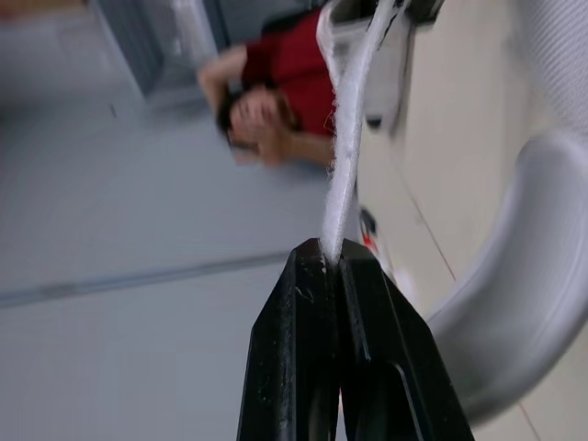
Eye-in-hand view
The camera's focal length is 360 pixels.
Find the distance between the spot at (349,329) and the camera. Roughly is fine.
about 7 centimeters
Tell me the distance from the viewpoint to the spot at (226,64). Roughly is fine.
about 107 centimeters
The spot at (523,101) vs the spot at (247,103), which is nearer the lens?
the spot at (523,101)
